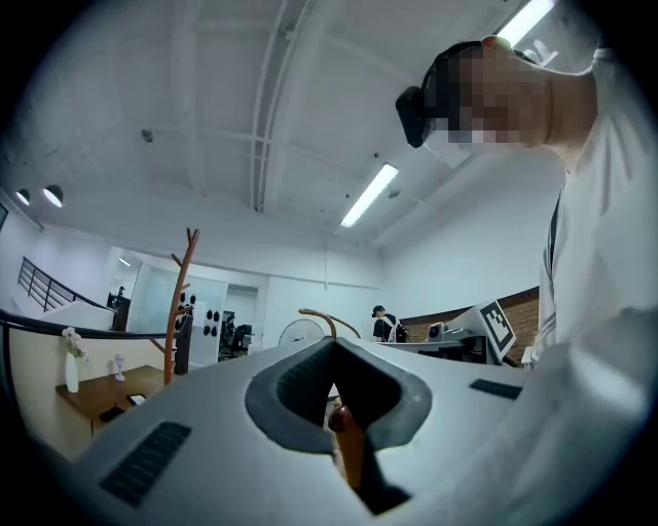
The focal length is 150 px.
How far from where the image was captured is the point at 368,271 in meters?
3.447

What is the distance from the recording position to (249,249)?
2584mm

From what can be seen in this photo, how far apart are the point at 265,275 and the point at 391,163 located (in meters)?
2.677

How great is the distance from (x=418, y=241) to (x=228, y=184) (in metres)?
3.789

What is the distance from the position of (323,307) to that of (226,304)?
3.249 metres

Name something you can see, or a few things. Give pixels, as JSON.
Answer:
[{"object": "shaft", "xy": [349, 445]}]

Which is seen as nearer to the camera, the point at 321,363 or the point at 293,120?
the point at 321,363

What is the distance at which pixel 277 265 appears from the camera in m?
2.688

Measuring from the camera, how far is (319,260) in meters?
3.060

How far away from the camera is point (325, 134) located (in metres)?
1.703

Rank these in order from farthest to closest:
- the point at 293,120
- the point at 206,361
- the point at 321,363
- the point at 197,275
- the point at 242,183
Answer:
the point at 197,275, the point at 206,361, the point at 242,183, the point at 293,120, the point at 321,363

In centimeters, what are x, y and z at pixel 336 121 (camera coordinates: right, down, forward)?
(7.5, -172.0, 154.7)

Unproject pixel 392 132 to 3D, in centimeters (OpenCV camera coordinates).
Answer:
(79.1, -165.5, 158.6)

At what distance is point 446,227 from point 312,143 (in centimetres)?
251.3

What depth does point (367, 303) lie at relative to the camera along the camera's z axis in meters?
3.178

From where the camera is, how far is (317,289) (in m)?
2.870

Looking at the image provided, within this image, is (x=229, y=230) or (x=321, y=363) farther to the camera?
(x=229, y=230)

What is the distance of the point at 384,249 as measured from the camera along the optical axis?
12.083 ft
